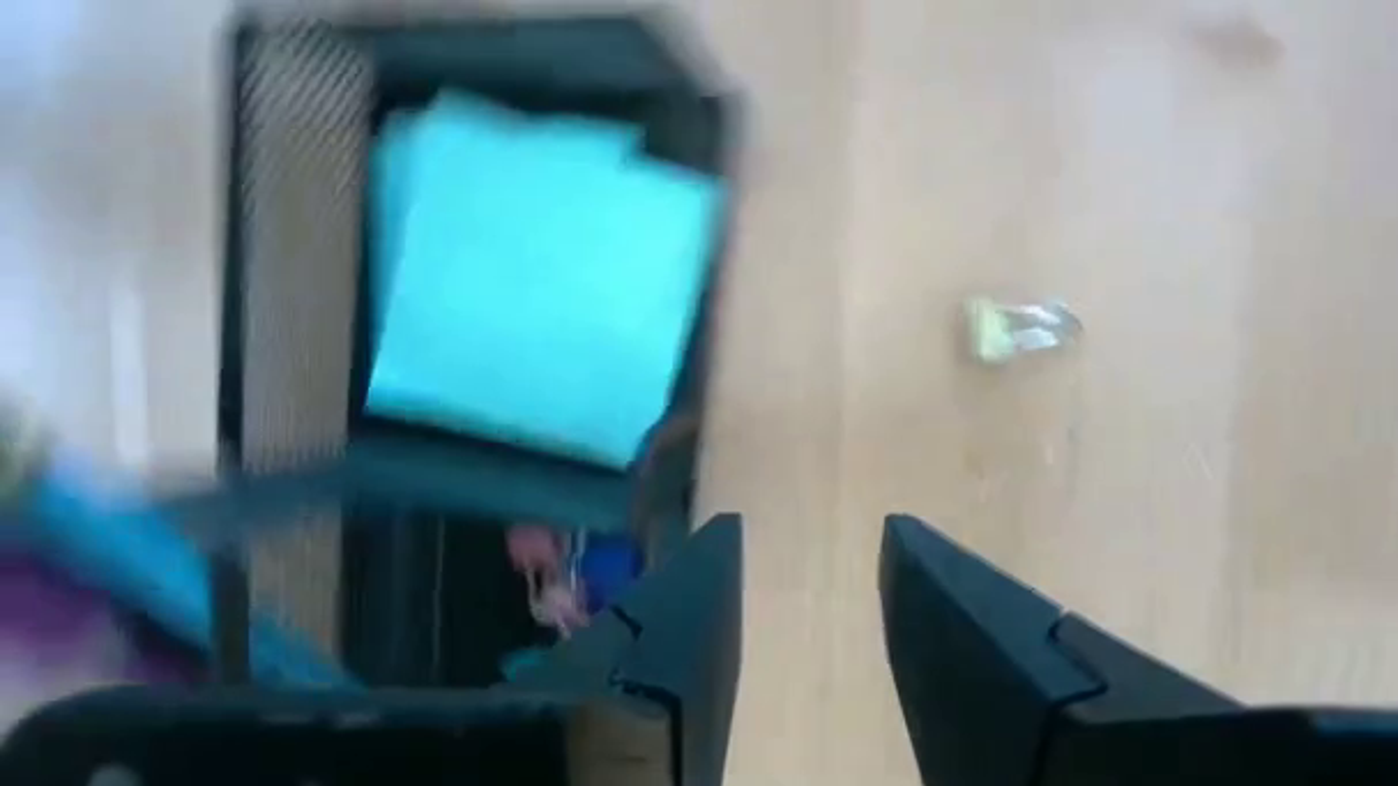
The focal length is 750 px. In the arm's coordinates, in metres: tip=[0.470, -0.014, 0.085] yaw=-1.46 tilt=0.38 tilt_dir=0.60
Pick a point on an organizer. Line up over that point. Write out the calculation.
Organizer: pixel (300, 277)
Where the gripper would land: (847, 488)
Error right in the image ≈ -0.151 m
Error up in the image ≈ 0.059 m
Image right, in the arm's axes = (cos(yaw), sin(yaw)) = (cos(-1.46), sin(-1.46)) = (0.111, -0.994)
Image up, in the arm's axes = (-sin(yaw), cos(yaw)) = (0.994, 0.111)
Move = error right × image right + error up × image up = -0.151 × (0.111, -0.994) + 0.059 × (0.994, 0.111) = (0.042, 0.157) m
New position = tip + move = (0.470, -0.014) + (0.042, 0.157) = (0.512, 0.143) m
Length of the move = √(0.042² + 0.157²) = 0.163 m
Already lined up (within 0.02 m)? 0.163 ≥ 0.02, so no
